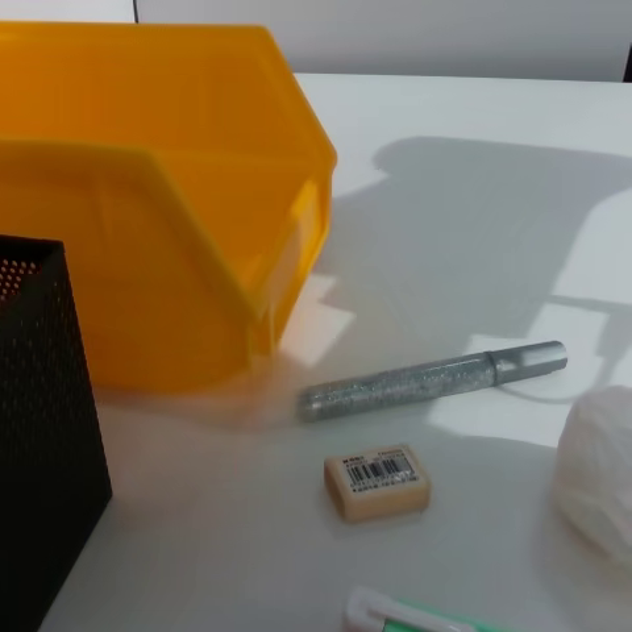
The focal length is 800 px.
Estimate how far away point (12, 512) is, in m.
0.232
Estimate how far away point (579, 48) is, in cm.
63.8
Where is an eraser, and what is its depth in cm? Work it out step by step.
Position in the image: (375, 483)
Edges: (330, 492), (425, 474)
Span in the image = √((425 - 330)² + (492 - 474)²) = 97 px
Real span ≈ 3.4 cm
Distance = focal length × real span / span in the image = 800 × 3.4 / 97 = 28.0 cm
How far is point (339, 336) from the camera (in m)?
0.375
